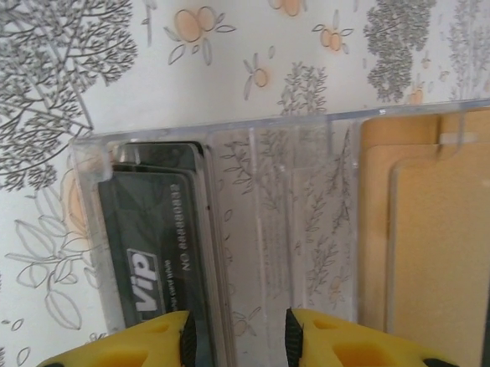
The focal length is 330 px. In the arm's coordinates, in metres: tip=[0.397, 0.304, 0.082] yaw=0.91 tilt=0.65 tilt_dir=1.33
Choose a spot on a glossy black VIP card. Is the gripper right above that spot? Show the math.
Glossy black VIP card: at (156, 242)
Spot straight below the gripper: (224, 311)
Error right in the picture ≈ -0.013 m
Error up in the picture ≈ 0.019 m
Picture right, in the arm's axes = (cos(yaw), sin(yaw)) = (cos(0.91), sin(0.91)) = (0.614, 0.790)
Picture up, in the arm's axes = (-sin(yaw), cos(yaw)) = (-0.790, 0.614)
Move = error right · picture right + error up · picture up = -0.013 · (0.614, 0.790) + 0.019 · (-0.790, 0.614) = (-0.023, 0.001) m
Target = tip + move = (0.397, 0.304) + (-0.023, 0.001) = (0.374, 0.305) m
Length of the move = √((-0.023)² + 0.001²) = 0.023 m
Lined up (within 0.02 m)? 0.023 ≥ 0.02, so no
